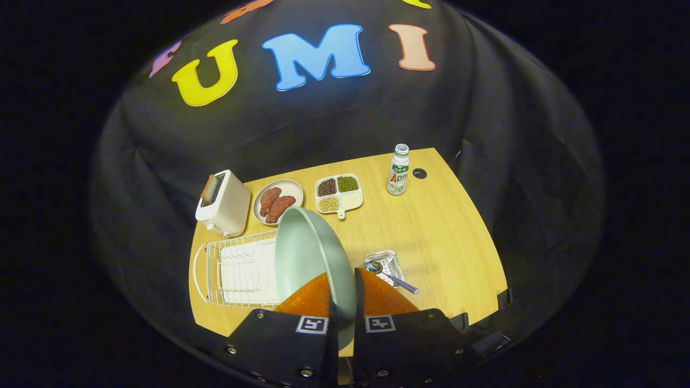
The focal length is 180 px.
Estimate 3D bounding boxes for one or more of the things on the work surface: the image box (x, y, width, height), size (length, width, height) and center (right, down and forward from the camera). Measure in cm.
- white bottle: [387, 144, 22, 51]; [5.5, 5.1, 19.4]; [15.8, -6.5, 49.9] cm

